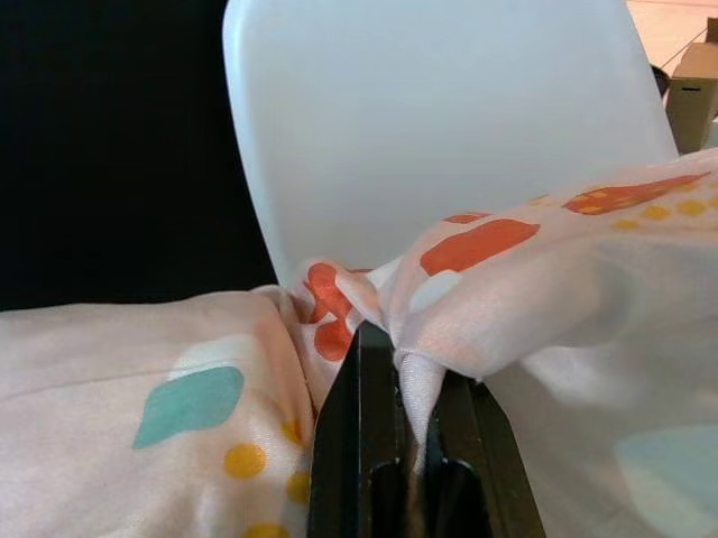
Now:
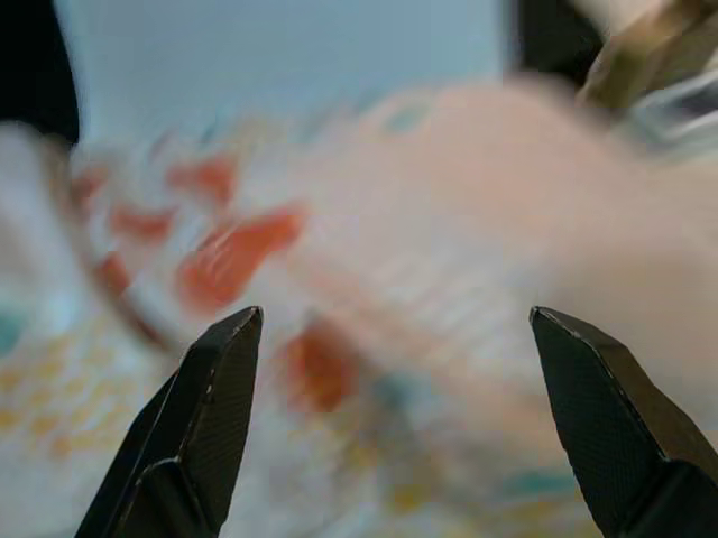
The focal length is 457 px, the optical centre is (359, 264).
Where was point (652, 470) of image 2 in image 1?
on the gripper
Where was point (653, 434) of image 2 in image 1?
on the gripper
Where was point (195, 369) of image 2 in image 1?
on the gripper
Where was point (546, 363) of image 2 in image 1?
on the gripper
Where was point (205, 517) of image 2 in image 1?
on the gripper
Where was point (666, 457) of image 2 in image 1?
on the gripper
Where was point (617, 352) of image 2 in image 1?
on the gripper
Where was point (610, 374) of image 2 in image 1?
on the gripper
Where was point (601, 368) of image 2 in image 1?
on the gripper
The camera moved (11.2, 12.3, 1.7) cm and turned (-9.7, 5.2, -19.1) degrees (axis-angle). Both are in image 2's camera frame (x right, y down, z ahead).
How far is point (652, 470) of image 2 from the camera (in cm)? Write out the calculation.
In image 1: it moves with the camera, so can't triangulate
Estimated depth ≈ 6.8 cm
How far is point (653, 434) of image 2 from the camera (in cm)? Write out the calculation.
In image 1: it moves with the camera, so can't triangulate
Estimated depth ≈ 7.0 cm
